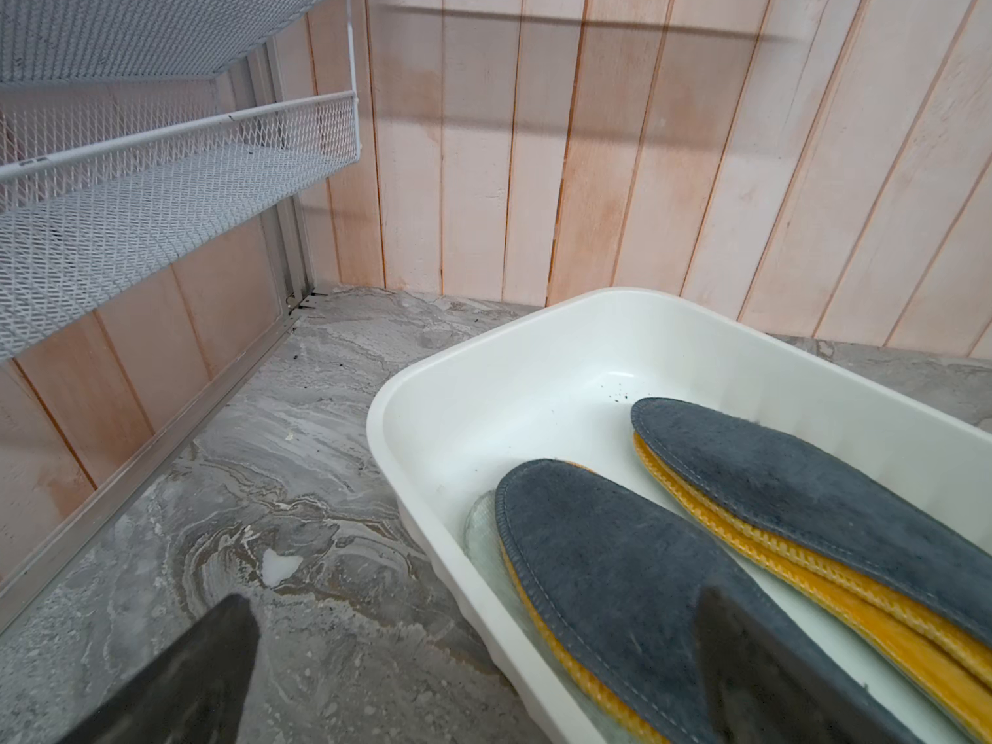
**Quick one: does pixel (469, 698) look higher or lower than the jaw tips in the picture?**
Lower.

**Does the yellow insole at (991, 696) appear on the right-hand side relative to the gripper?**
Yes.

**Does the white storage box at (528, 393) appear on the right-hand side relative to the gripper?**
Yes.

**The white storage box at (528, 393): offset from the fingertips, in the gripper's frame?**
Right: 3.4 centimeters / down: 5.9 centimeters / forward: 18.4 centimeters.

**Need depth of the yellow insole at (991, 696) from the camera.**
16.5 centimeters.

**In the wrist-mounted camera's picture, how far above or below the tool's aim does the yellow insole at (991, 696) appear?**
Down: 9.1 centimeters.

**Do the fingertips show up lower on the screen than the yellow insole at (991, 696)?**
No.

